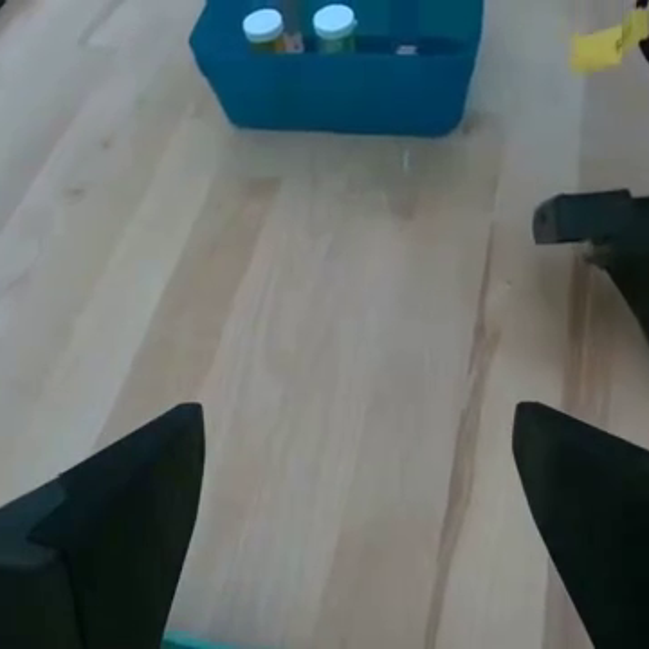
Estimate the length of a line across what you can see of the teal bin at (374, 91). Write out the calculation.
Physical span ≈ 17.3 cm
Edges: (201, 68), (473, 68)
Span in pixels = 473 − 201 = 272 px
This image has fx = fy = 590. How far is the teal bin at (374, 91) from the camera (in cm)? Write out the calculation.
Distance from the camera = focal length × physical span ÷ span in pixels = 590 × 17.3 ÷ 272 = 37.5 cm
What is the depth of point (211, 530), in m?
0.284
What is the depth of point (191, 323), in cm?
34.7
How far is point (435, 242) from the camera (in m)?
0.351
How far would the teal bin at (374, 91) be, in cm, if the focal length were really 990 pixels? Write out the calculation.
Distance from the camera = focal length × physical span ÷ span in pixels = 990 × 17.3 ÷ 272 = 63.0 cm
